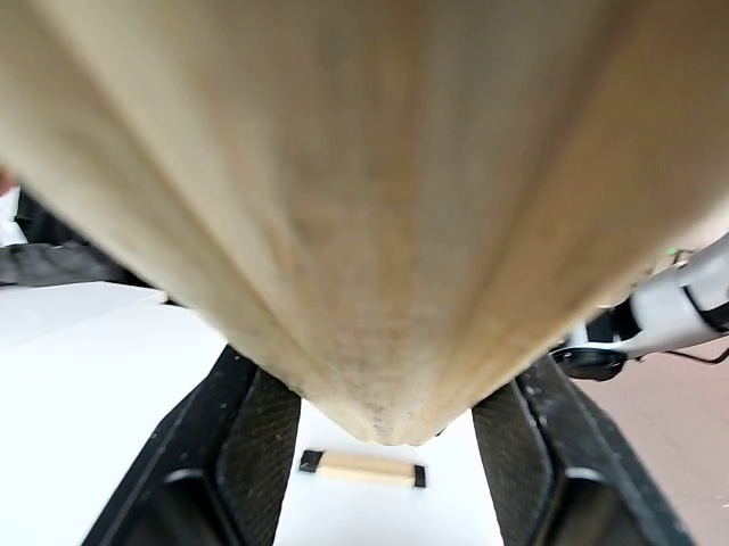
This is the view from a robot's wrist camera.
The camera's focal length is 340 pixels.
Guess how far point (703, 311) is from the lens. About 10.6 in from the camera.
Of point (127, 190) and point (506, 520), which has the smaller depth? Point (127, 190) is closest.
distance from point (435, 188) to point (316, 191)? Best guess: 0.5 in.
What's the depth of point (316, 191) in this frame? 1.6 in from the camera.
For this image, determine the depth of point (171, 40). Point (171, 40) sits about 1.3 in away.
For my depth test, please say which of point (24, 482) and point (435, 188) is the farther object. Point (24, 482) is the farther one.
how far apart point (24, 482) and point (127, 190) About 16.7 in, straight-line.
